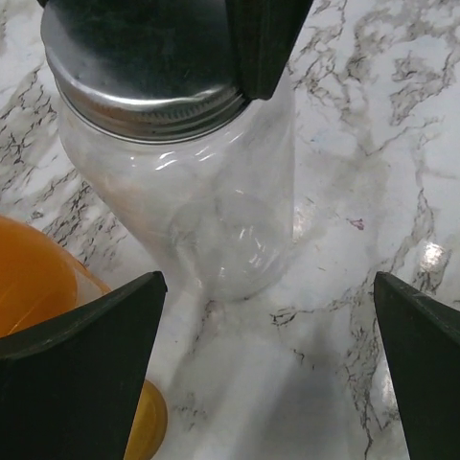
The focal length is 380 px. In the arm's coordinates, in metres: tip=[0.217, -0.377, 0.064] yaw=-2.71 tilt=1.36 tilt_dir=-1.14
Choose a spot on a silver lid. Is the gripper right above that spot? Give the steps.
Silver lid: at (142, 67)
Where the gripper would land: (270, 316)
Error right in the picture ≈ -0.027 m
Error up in the picture ≈ 0.018 m
Picture right, in the arm's axes = (cos(yaw), sin(yaw)) = (cos(-2.71), sin(-2.71)) = (-0.908, -0.418)
Picture up, in the arm's axes = (-sin(yaw), cos(yaw)) = (0.418, -0.908)
Move = error right × picture right + error up × picture up = -0.027 × (-0.908, -0.418) + 0.018 × (0.418, -0.908) = (0.032, -0.005) m
New position = tip + move = (0.217, -0.377) + (0.032, -0.005) = (0.249, -0.382) m
Length of the move = √(0.032² + (-0.005)²) = 0.032 m
Lined up (within 0.02 m)? 0.032 ≥ 0.02, so no
